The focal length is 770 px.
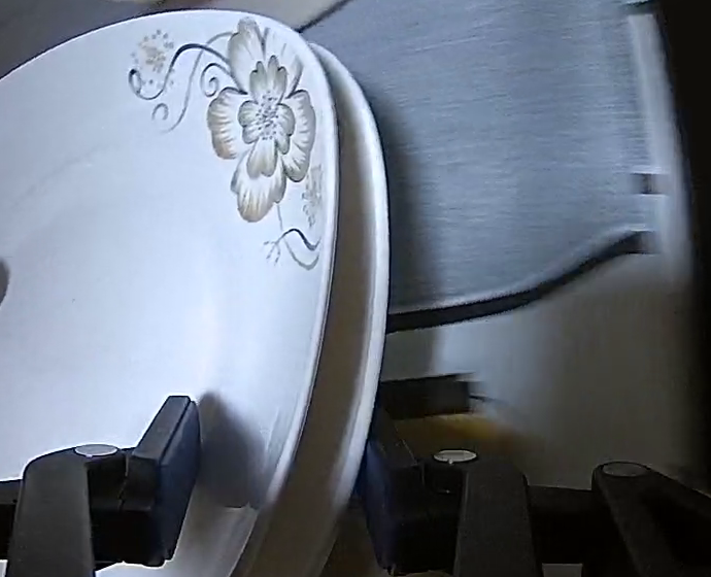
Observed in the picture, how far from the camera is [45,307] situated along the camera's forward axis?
20.0 centimetres

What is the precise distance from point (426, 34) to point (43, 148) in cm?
11.8

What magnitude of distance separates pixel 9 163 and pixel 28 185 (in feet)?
0.040

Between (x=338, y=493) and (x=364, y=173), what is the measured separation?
61 mm

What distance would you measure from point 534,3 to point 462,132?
0.144 feet

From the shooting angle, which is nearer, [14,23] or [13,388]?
[13,388]

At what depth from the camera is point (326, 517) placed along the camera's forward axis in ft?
0.397

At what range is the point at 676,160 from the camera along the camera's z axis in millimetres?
161

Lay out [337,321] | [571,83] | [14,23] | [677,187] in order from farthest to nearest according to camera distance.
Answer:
1. [14,23]
2. [571,83]
3. [677,187]
4. [337,321]

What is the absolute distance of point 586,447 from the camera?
0.486 ft

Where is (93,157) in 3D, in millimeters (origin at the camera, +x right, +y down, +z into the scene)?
(-74, -37, 206)

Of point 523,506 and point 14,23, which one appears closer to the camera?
point 523,506

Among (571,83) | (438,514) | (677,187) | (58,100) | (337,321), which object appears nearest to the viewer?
(438,514)

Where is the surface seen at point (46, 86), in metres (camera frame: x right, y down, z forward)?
(-0.093, -0.061, 0.214)

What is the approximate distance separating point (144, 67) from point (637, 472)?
0.540 feet

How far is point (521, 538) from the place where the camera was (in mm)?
78

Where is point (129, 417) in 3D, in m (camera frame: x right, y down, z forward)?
(-0.053, 0.031, 0.174)

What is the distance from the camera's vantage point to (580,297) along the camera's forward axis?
16.1 cm

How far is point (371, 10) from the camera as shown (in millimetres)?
230

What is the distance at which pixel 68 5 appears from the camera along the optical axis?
34.1 cm

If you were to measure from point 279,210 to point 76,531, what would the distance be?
9.8cm

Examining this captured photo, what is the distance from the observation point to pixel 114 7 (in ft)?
1.028

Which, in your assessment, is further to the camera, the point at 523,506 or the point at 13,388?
the point at 13,388
